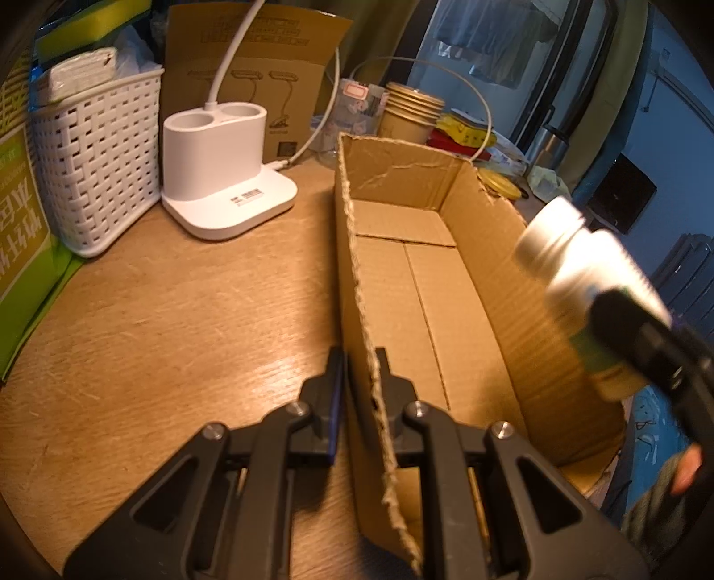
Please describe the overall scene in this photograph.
A gripper with two black jaws grasps the edge of an open, empty cardboard box on a wooden table, while another black gripper at the right holds a white bottle. A white woven plastic basket and a white device with a rounded base stand on the table to the left of the box. Stacked cups and other household items are visible behind the box, near a window and curtains.
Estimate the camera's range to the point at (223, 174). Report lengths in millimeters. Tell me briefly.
Roughly 186 mm from the viewpoint.
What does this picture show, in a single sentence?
The picture shows a black gripper holding the side of an open cardboard box on a wooden table, with a white bottle held by another gripper at the right.
